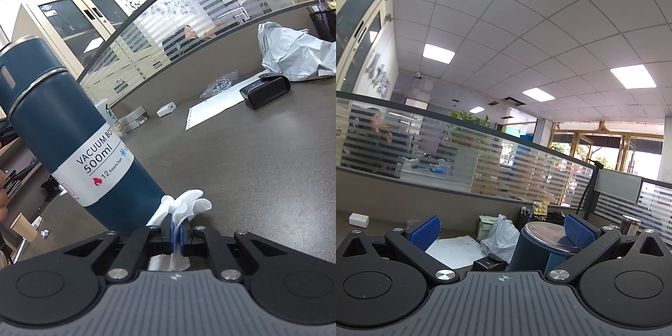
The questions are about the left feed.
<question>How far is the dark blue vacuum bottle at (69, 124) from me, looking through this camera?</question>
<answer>~4.5 inches</answer>
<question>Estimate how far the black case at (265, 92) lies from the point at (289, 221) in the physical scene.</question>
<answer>~8.3 inches</answer>
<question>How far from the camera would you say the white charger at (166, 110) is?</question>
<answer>~21.9 inches</answer>
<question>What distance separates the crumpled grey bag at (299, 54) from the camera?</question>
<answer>~8.4 inches</answer>
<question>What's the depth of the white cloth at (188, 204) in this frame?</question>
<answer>~5.0 inches</answer>
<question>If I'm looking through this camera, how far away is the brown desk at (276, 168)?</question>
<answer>~6.1 inches</answer>
